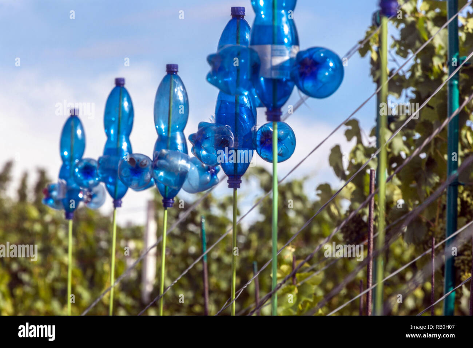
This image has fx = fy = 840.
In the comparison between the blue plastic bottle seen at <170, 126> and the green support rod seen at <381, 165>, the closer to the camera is the green support rod.
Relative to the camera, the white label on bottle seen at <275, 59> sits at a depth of 5 ft.
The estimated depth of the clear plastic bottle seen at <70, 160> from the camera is 8 ft.
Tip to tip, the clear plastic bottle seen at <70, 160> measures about 1 ft.
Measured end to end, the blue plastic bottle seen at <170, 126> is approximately 1 ft.
